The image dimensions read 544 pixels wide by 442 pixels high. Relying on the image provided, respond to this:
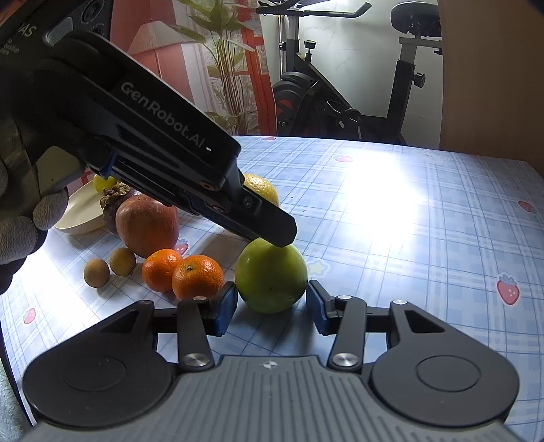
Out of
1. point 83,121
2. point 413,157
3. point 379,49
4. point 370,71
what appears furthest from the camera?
point 370,71

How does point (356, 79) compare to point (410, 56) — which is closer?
point (410, 56)

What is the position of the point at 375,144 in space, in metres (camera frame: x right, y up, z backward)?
(0.175, 0.129, -0.374)

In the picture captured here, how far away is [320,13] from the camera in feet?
2.926

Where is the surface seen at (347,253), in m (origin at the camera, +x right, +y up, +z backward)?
(0.062, -0.023, -0.193)

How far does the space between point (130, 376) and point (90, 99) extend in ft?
0.241

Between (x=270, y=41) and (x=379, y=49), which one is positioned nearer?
(x=379, y=49)

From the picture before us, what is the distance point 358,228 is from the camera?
213mm

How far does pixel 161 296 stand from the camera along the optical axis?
18.5cm

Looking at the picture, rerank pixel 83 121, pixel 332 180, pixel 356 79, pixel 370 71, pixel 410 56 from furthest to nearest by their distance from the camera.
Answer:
pixel 356 79, pixel 370 71, pixel 410 56, pixel 332 180, pixel 83 121

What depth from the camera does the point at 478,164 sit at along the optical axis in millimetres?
278

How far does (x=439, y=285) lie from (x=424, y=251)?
0.036m

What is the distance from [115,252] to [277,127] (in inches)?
47.41

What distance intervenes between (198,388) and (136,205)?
0.185m

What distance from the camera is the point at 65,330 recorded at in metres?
0.159

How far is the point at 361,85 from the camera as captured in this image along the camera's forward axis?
1079 millimetres

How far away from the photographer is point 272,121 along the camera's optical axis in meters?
1.156

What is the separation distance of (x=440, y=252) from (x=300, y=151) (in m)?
0.267

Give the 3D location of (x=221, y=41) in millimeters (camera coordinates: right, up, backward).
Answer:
(-196, 758, -843)

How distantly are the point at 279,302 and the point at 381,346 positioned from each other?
66mm

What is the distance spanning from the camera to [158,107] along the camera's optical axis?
6.5 cm

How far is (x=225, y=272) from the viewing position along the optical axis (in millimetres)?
198

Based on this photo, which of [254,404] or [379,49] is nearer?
[254,404]
